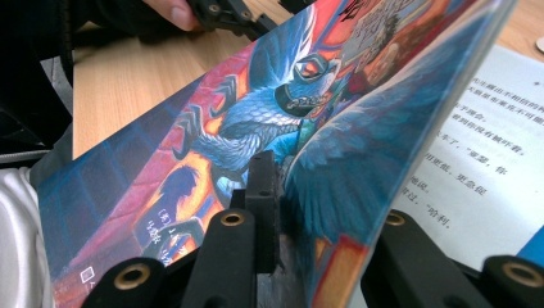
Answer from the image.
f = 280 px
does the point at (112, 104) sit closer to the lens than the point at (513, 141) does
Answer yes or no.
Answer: No
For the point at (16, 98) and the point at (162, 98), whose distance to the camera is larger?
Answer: As for the point at (16, 98) and the point at (162, 98), the farther away is the point at (16, 98).
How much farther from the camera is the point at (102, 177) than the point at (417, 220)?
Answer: In this image, the point at (102, 177) is behind the point at (417, 220) by roughly 4.9 cm.
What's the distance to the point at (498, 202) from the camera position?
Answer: From where the picture was taken, the point at (498, 202) is about 15.1 cm away.
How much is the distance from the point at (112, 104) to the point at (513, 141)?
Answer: The real-world distance between the point at (112, 104) and the point at (513, 141) is approximately 30.1 cm.
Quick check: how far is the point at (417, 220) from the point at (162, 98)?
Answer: The point at (417, 220) and the point at (162, 98) sit about 21.3 cm from each other.
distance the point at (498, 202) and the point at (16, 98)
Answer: Going straight from the point at (498, 202) to the point at (16, 98) covers 51.2 cm.
